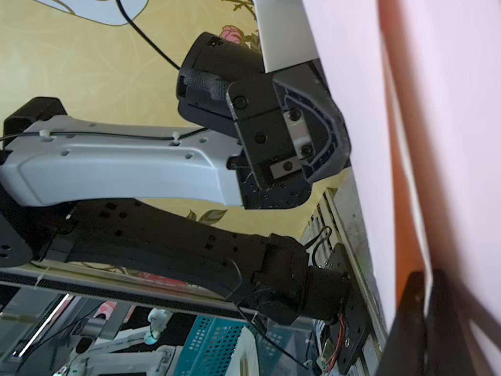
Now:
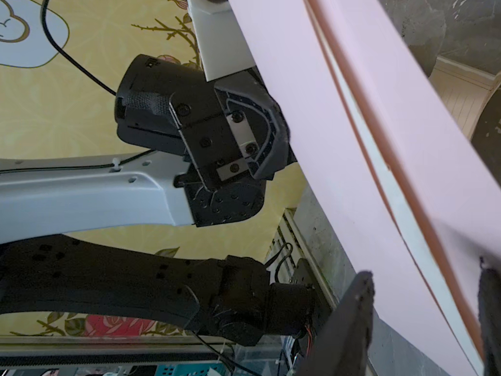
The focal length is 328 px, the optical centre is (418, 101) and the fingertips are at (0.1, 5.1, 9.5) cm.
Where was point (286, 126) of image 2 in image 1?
[349, 141]
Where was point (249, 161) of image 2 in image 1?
[303, 163]
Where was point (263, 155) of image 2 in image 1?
[319, 162]
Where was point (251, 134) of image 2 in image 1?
[308, 134]
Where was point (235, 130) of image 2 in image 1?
[291, 127]
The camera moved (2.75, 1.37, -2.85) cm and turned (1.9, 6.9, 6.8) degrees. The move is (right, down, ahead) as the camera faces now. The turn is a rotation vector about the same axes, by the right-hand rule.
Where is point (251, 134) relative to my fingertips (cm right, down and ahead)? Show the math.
Same point in image 1: (308, 134)
Lens distortion: small
Without the rotation = (308, 134) rotated by (-1.9, -6.9, -6.8) degrees = (267, 163)
Disparity in y = 163 - 134 = 29 px
Pixels from centre = 163 - 101 = 62 px
Depth = (focal length × move down - pixels from centre × move ahead) / disparity = (328 × 1.37 - 62 × (-2.85)) / 29 = (449.36 - (-176.7)) / 29 = 626.06 / 29 = 21.6 cm
Right of the camera ≈ -11.1 cm
Down from the camera ≈ 2.0 cm
Offset = (right, down, depth) - fingertips = (-11.1, 2.0, 21.6) - (0.1, 5.1, 9.5) = (-11.2, -3.1, 12.1) cm
Between the fingers? no
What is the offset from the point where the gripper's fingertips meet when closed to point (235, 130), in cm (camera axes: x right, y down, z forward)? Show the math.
Same point in image 1: (291, 127)
Lens distortion: small
Without the rotation = (291, 127) rotated by (-1.9, -6.9, -6.8) degrees = (248, 158)
Disparity in y = 158 - 130 = 28 px
Pixels from centre = 158 - 101 = 57 px
Depth = (focal length × move down - pixels from centre × move ahead) / disparity = (328 × 1.37 - 57 × (-2.85)) / 28 = (449.36 - (-162.45)) / 28 = 611.81 / 28 = 21.9 cm
Right of the camera ≈ -12.4 cm
Down from the camera ≈ 1.8 cm
Offset = (right, down, depth) - fingertips = (-12.4, 1.8, 21.9) - (0.1, 5.1, 9.5) = (-12.5, -3.3, 12.4) cm
Between the fingers? no
